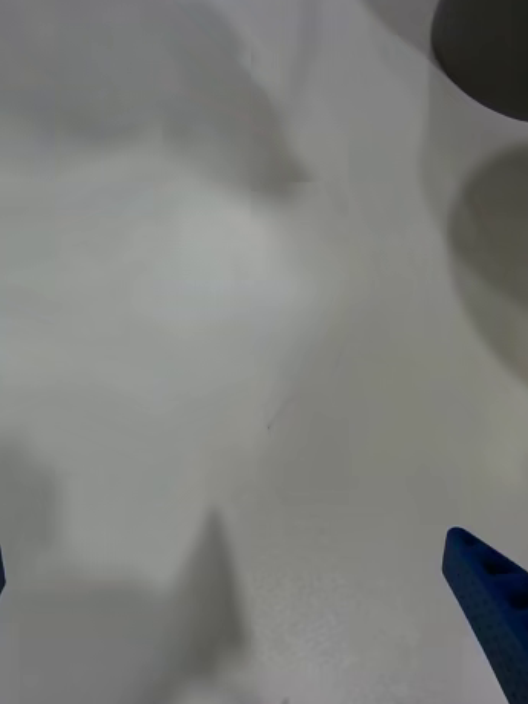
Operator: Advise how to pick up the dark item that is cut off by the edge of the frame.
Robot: Move the gripper up and to the right until the whole item is in view, then close the jaws gently around its sides.
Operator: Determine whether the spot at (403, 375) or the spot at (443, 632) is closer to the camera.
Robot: spot at (443, 632)
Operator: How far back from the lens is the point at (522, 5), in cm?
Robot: 42.6
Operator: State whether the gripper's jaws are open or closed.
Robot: open, spread wide apart
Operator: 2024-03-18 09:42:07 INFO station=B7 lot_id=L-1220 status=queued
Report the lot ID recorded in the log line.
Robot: L-1220
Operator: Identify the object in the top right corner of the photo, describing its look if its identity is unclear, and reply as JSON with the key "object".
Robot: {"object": "dark gray item with a rounded edge, partly out of frame"}
